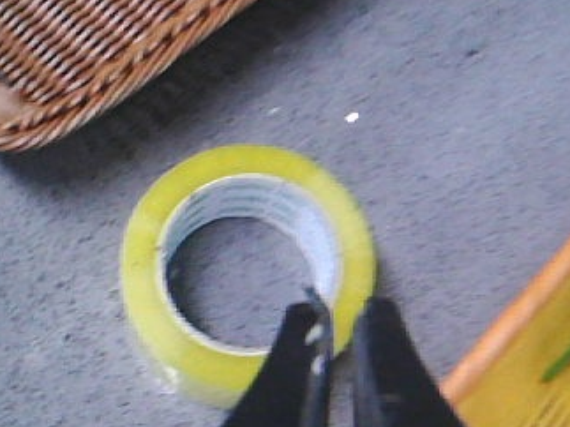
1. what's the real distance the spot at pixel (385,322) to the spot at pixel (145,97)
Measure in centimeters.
Estimated: 36 cm.
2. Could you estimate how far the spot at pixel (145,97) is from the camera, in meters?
Looks like 0.45 m.
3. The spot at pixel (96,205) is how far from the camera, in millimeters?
That's 427 mm.
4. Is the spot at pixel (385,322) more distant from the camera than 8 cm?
yes
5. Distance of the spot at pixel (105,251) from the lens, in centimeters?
It's about 42 cm away.
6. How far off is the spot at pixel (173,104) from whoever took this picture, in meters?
It's roughly 0.45 m from the lens.
